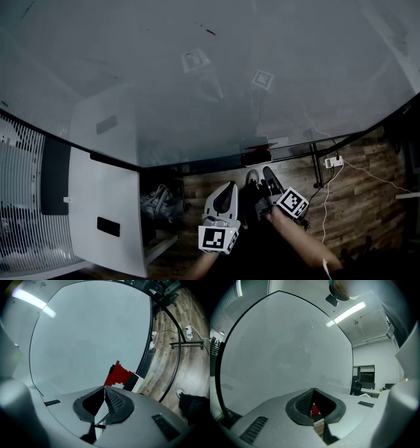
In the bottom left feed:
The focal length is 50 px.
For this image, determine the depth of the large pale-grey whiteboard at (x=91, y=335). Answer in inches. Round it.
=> 6in
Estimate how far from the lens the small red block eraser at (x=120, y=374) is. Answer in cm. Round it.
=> 17cm
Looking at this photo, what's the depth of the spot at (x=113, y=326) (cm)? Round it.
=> 14cm
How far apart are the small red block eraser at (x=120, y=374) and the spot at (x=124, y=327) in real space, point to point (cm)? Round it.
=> 17cm
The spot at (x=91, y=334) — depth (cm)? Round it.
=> 15cm
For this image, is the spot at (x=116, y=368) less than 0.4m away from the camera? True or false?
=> True
